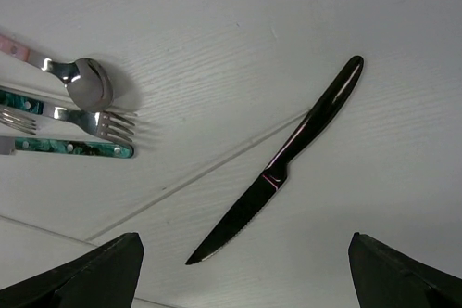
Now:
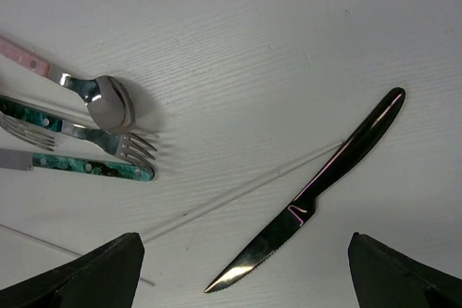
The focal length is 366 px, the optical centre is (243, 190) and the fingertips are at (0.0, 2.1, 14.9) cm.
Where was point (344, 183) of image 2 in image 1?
[314, 148]
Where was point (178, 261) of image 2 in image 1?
[159, 234]
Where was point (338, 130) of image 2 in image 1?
[305, 98]
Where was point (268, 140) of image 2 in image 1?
[240, 112]
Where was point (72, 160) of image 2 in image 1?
[54, 141]
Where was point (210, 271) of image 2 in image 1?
[190, 242]
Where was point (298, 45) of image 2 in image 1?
[264, 21]
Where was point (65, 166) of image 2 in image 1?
[47, 148]
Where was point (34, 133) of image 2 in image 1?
[16, 116]
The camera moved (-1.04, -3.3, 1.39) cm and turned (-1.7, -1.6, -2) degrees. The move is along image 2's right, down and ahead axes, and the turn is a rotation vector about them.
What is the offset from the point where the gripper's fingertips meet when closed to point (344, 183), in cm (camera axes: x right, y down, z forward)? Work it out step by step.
In image 1: (314, 148)
Lens distortion: small
Corrected for the turn = (314, 148) rotated by (1.7, 1.6, 2) degrees = (327, 139)
Parallax in y = 139 - 183 = -44 px
Pixels from centre = 139 - 190 = -51 px
Depth = (focal length × move down - pixels from centre × move ahead) / parallax = (366 × (-3.3) - (-51) × 1.39) / (-44) = (-1207.8 - (-70.89)) / (-44) = -1136.91 / (-44) = 25.8 cm
Right of the camera = (x - centre x) × depth / focal length = (344 - 243) × 25.8 / 366 = 7.1 cm
Down from the camera = (y - centre y) × depth / focal length = (183 - 190) × 25.8 / 366 = -0.5 cm
From the fingertips = (right, down, depth) - fingertips = (7.1, -0.5, 25.8) - (0.0, 2.1, 14.9) = (7.1, -2.6, 10.9) cm
Between the fingers? no
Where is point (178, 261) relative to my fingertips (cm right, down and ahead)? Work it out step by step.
In image 1: (159, 234)
Lens distortion: small
Corrected for the turn = (159, 234) rotated by (1.7, 1.6, 2) degrees = (169, 220)
Parallax in y = 220 - 261 = -41 px
Pixels from centre = 220 - 190 = 30 px
Depth = (focal length × move down - pixels from centre × move ahead) / parallax = (366 × (-3.3) - 30 × 1.39) / (-41) = (-1207.8 - 41.7) / (-41) = -1249.5 / (-41) = 30.5 cm
Right of the camera = (x - centre x) × depth / focal length = (178 - 243) × 30.5 / 366 = -5.4 cm
Down from the camera = (y - centre y) × depth / focal length = (261 - 190) × 30.5 / 366 = 5.9 cm
From the fingertips = (right, down, depth) - fingertips = (-5.4, 5.9, 30.5) - (0.0, 2.1, 14.9) = (-5.4, 3.8, 15.6) cm
Between the fingers? no
